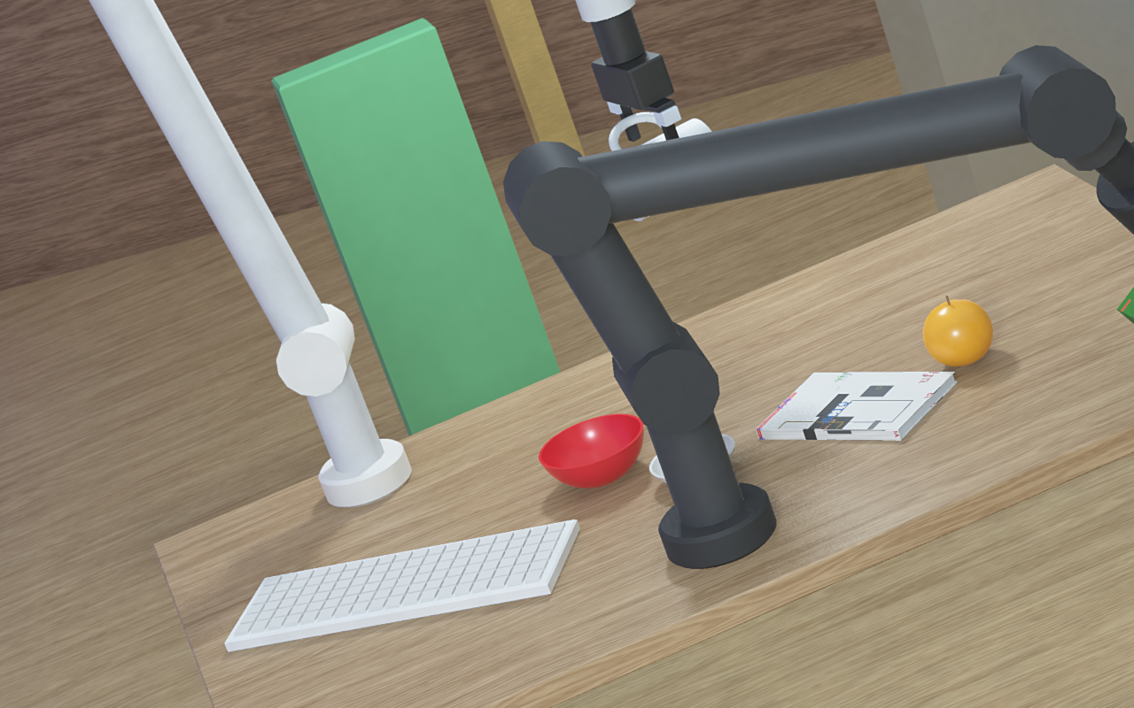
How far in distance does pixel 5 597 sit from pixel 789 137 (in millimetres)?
2589

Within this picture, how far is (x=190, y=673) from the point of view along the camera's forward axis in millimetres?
4490

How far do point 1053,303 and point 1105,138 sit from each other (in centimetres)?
46.8

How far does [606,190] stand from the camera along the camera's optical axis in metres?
2.739

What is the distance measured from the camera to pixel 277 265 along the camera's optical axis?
320.5 cm

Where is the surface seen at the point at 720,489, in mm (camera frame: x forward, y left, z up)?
(2874, -147, -130)

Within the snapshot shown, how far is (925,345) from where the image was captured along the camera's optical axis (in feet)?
10.204

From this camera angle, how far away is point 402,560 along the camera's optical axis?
121.57 inches

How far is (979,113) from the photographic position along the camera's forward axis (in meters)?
2.731

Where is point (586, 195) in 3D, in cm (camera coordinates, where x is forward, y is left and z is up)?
(273.7, -1.8, 14.5)

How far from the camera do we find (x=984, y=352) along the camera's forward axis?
3090 mm

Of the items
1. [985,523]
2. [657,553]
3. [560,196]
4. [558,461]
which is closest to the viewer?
[560,196]

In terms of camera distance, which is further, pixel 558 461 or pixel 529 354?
pixel 529 354

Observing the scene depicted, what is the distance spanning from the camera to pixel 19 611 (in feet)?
16.122

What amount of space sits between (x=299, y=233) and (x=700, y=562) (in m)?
3.468

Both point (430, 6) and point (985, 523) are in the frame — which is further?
point (430, 6)

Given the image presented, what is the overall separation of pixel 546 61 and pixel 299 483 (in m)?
2.227
